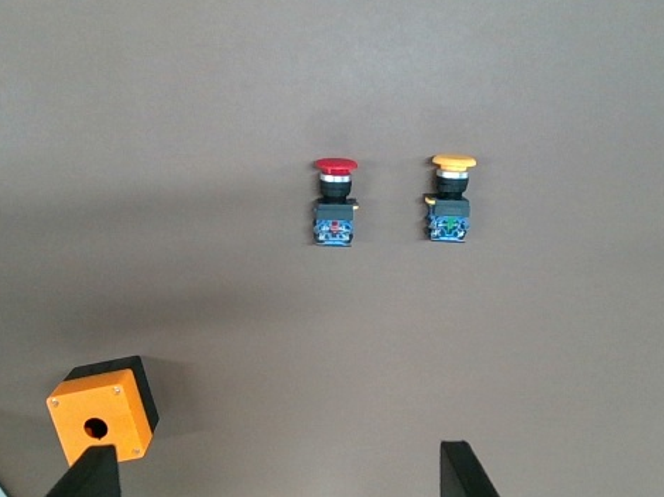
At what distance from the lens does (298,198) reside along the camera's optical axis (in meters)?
0.518

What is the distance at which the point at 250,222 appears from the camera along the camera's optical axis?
0.521 meters

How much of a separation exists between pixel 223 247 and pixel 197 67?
0.167m

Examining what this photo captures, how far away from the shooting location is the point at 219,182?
1.671 feet

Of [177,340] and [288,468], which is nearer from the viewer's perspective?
[177,340]

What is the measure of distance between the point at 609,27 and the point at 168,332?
1.649 feet

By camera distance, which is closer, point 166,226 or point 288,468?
point 166,226

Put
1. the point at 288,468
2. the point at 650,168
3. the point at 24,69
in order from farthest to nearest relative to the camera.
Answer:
1. the point at 288,468
2. the point at 650,168
3. the point at 24,69

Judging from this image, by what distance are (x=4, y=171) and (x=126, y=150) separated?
11.5 cm

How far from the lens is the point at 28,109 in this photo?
48.1 centimetres

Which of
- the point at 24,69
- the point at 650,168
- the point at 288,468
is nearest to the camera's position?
the point at 24,69

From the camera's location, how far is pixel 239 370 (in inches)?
21.87

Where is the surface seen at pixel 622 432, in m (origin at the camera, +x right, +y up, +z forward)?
(0.320, -0.203, 0.605)

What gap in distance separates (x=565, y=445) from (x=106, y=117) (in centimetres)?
58.2

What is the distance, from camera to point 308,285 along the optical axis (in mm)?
539

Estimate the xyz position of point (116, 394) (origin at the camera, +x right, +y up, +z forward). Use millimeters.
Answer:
(-195, -132, 486)

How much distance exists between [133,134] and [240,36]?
0.132 metres

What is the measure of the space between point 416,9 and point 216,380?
1.321ft

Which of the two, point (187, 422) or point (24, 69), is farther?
point (187, 422)

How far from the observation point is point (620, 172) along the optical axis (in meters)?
0.532

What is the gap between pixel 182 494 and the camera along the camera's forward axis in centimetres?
58.6

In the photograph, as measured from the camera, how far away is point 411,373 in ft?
1.870

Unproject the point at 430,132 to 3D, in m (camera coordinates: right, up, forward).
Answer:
(0.091, 0.108, 0.511)
